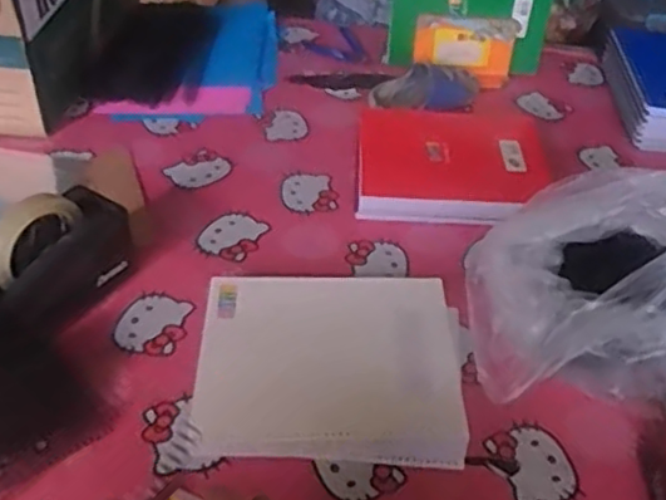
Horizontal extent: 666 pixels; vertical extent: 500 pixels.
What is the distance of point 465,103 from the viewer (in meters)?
1.20

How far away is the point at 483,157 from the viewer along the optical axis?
41.02 inches

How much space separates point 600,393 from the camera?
764mm

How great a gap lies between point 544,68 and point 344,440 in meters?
0.85

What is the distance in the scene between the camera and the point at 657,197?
0.82 meters

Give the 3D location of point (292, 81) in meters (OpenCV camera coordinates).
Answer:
(-0.066, -0.280, 1.259)

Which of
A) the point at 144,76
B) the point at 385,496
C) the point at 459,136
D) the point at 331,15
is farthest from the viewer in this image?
the point at 331,15

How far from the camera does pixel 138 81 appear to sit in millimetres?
1197

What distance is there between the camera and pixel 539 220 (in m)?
0.80

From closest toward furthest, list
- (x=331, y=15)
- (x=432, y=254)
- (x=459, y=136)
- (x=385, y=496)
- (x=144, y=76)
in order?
(x=385, y=496)
(x=432, y=254)
(x=459, y=136)
(x=144, y=76)
(x=331, y=15)

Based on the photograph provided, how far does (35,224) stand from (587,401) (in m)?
0.58

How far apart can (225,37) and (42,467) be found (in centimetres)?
82.6

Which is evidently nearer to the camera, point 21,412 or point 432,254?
point 21,412

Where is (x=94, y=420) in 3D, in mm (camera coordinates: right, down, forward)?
(-221, 156, 760)

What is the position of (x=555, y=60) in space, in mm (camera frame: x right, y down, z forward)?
(405, -344, 1349)

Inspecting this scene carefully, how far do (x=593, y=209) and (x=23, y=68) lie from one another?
0.75 meters

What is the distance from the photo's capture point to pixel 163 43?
4.255ft

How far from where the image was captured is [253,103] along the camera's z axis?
119.8cm

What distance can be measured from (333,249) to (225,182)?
0.635 feet

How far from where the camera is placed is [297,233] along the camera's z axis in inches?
38.53

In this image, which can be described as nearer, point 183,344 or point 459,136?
point 183,344

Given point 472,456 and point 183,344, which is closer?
point 472,456

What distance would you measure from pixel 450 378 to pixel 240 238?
0.34 metres
